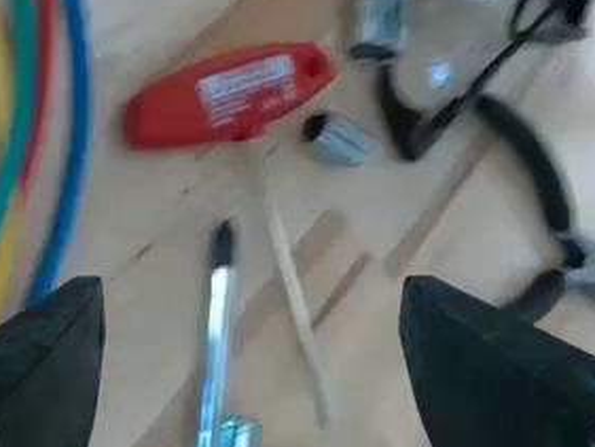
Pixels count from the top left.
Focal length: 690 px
Distance of the point at (441,18) from the lens?
28.8cm
So how far away from us is the point at (397,64) in this picture?
26.8cm
quick q: the point at (13,352) farther from cam than the steel-shafted screwdriver at pixel (212,359)? Write 1 for yes and 0 for no.
0
How far is the point at (409,240) from where the picture was taken?
27.0cm
Which is nearer to the camera, would you say: the point at (208,159) or the point at (570,223)?
the point at (208,159)
depth from camera for the point at (498,115)
29.4cm
